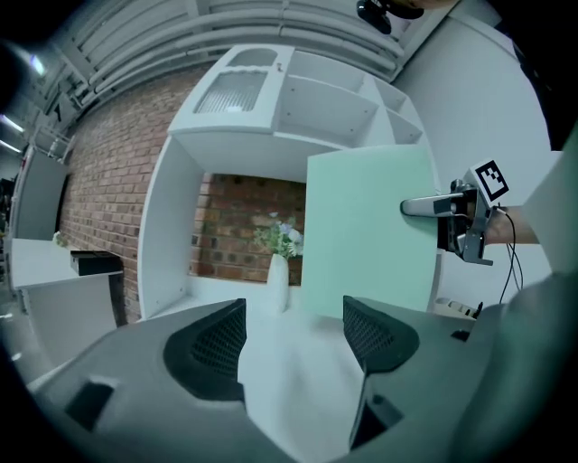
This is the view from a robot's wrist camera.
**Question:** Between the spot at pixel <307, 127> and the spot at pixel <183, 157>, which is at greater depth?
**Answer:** spot at pixel <307, 127>

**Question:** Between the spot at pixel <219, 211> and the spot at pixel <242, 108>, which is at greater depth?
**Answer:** spot at pixel <219, 211>

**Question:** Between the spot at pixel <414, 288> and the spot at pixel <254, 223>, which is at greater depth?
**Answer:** spot at pixel <254, 223>

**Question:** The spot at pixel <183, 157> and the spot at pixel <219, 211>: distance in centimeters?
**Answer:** 26.4

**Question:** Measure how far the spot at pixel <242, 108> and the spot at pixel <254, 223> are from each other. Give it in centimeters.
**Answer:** 41.6

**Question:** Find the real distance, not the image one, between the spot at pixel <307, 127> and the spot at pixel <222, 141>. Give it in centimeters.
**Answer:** 45.6

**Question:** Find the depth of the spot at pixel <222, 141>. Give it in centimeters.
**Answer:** 31.6

